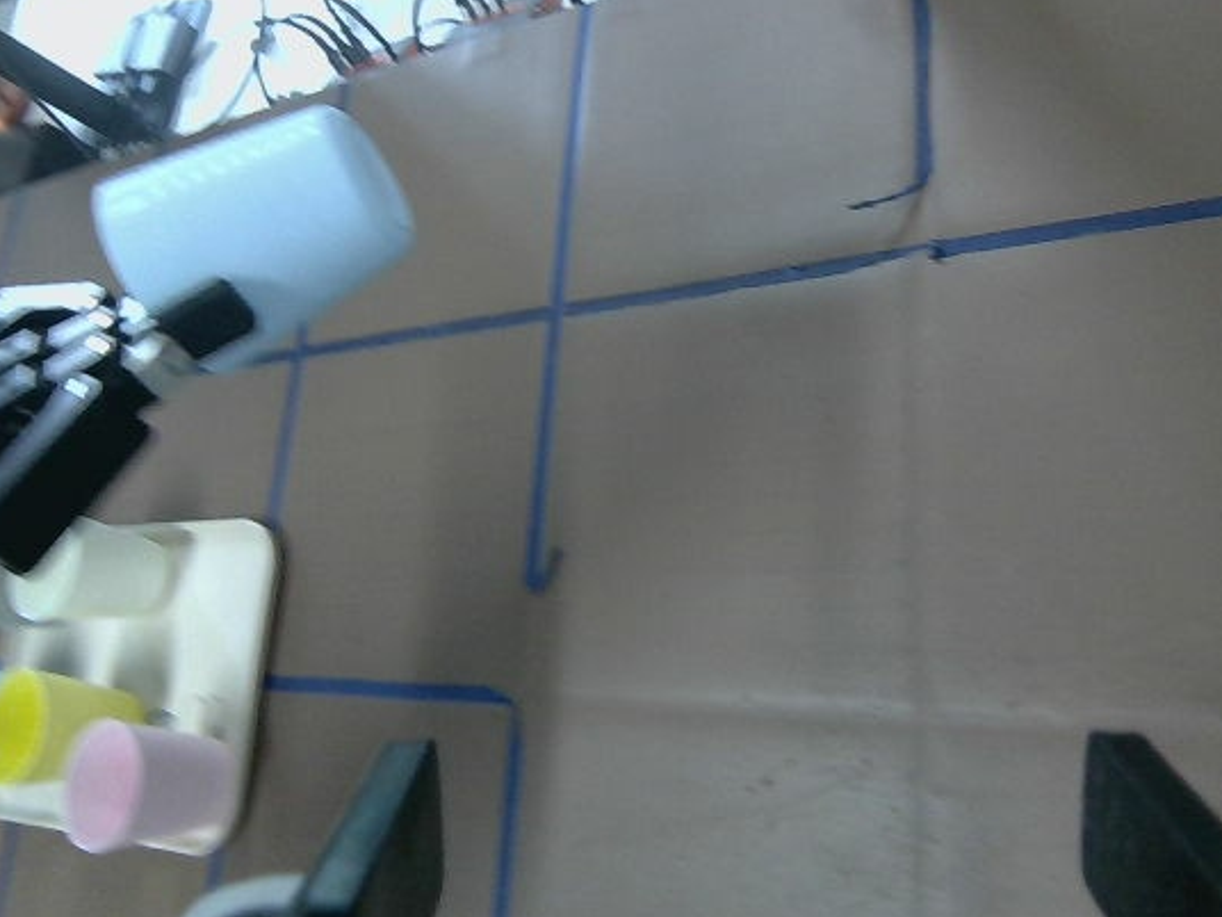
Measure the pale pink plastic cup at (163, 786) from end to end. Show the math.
Real size ≈ 10.2 cm
Edge pixels: (67, 786), (233, 786)
Size in pixels = 233 − 67 = 166 px
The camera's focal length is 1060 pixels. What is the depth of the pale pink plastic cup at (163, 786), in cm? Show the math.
Depth = focal length × real size ÷ size in pixels = 1060 × 10.2 ÷ 166 = 65.1 cm
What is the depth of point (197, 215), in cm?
36.3
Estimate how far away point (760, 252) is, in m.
0.628
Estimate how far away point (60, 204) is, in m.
1.064
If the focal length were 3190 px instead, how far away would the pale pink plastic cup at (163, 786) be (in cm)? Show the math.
Depth = focal length × real size ÷ size in pixels = 3190 × 10.2 ÷ 166 = 196.0 cm
